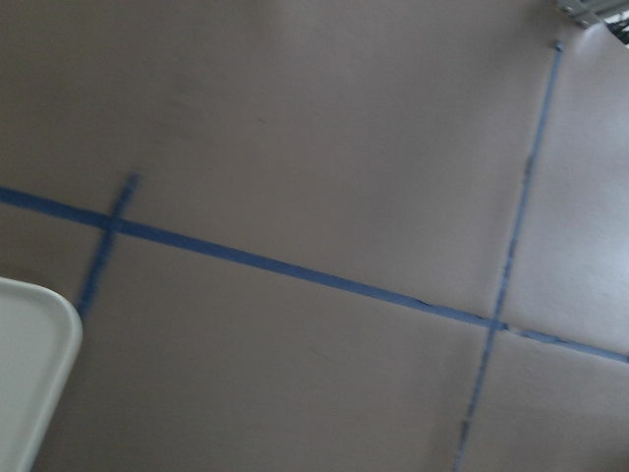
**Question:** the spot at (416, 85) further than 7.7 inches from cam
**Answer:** Yes

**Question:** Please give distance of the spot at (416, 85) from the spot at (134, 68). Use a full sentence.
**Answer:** The direct distance between the spot at (416, 85) and the spot at (134, 68) works out to 10.0 inches.

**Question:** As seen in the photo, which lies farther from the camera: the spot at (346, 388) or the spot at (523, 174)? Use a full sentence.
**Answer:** Ranking the spot at (346, 388) and the spot at (523, 174) by depth, the farther comes out as the spot at (523, 174).

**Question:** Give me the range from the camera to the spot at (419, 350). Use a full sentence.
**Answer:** The spot at (419, 350) lies at roughly 17.7 inches from the camera.

